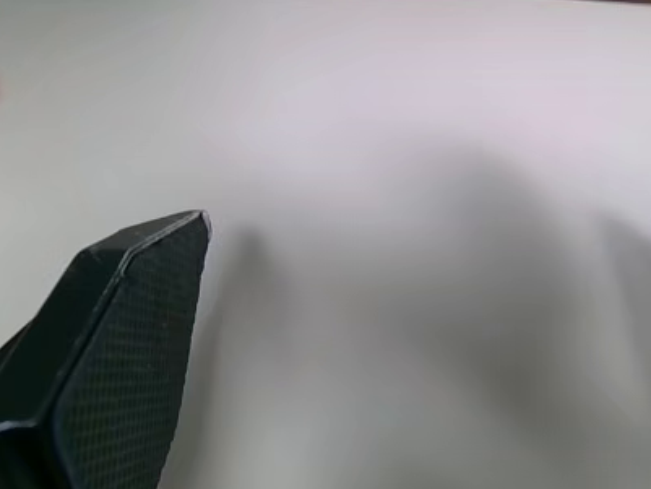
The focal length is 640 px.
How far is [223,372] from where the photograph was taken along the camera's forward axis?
10.9 cm

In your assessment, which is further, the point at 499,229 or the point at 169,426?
the point at 499,229

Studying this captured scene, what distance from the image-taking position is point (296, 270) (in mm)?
118

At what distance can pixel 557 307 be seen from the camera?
112mm

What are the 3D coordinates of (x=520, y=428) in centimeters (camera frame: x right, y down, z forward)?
(3.1, 2.9, 10.1)

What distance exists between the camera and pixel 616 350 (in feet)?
0.350

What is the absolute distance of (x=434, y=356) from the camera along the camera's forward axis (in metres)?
0.109

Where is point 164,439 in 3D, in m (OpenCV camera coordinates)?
(-0.020, 0.024, 0.084)

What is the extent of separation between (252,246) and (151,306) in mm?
42

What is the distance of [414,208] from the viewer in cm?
12.5

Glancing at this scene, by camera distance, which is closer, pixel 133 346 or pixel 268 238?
pixel 133 346

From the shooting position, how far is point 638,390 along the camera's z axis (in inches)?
4.01

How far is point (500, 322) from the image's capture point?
0.111m

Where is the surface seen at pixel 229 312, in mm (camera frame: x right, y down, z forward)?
(-16, 12, 115)

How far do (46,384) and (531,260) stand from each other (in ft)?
0.279

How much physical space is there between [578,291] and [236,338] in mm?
61

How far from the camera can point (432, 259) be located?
0.389ft

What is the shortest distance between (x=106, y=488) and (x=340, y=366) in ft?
0.155

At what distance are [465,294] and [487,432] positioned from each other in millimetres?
24
